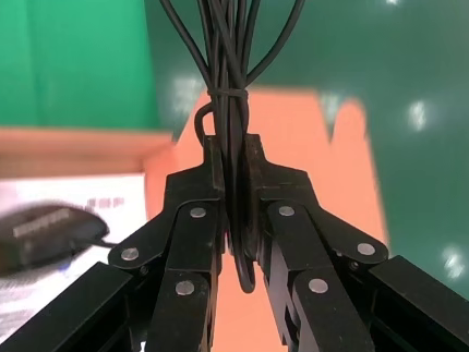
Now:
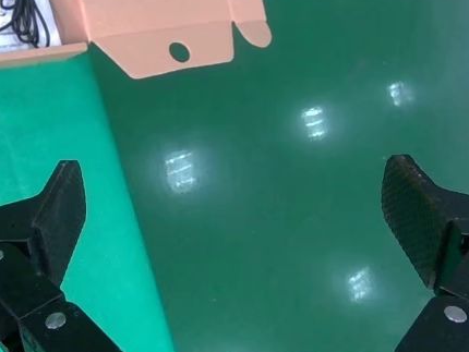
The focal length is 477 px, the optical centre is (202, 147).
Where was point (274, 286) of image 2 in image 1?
out of view
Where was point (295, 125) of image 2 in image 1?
out of view
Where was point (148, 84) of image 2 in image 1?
out of view
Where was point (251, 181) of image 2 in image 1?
out of view
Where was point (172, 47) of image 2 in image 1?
out of view
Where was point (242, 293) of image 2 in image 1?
out of view
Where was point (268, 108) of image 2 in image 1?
out of view
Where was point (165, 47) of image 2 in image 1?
out of view
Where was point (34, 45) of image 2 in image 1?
out of view
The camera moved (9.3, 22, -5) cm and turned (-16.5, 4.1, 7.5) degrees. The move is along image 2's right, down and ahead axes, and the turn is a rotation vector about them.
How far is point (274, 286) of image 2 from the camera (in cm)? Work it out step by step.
Same point in image 1: out of view, so can't triangulate
Estimated depth ≈ 63.9 cm
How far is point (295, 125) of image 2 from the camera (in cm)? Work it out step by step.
Same point in image 1: out of view, so can't triangulate
Estimated depth ≈ 70.2 cm
